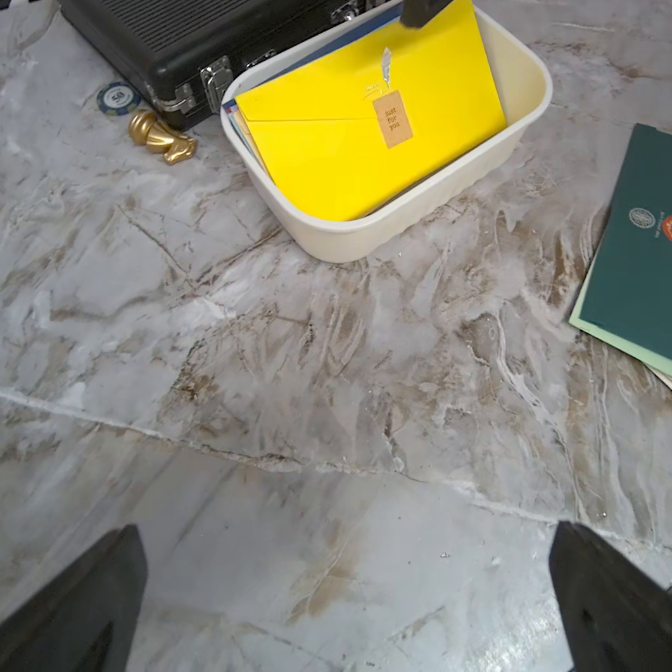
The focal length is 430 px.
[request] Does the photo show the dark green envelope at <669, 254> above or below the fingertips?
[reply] above
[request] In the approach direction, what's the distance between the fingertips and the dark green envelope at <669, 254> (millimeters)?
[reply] about 260 millimeters
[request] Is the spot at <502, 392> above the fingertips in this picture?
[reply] yes
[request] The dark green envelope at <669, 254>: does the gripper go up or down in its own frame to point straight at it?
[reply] down
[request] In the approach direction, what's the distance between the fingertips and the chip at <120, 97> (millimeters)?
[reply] about 373 millimeters
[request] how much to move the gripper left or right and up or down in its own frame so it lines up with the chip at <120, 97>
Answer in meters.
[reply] left by 0.211 meters, up by 0.072 meters
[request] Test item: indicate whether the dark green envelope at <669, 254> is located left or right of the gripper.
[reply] right
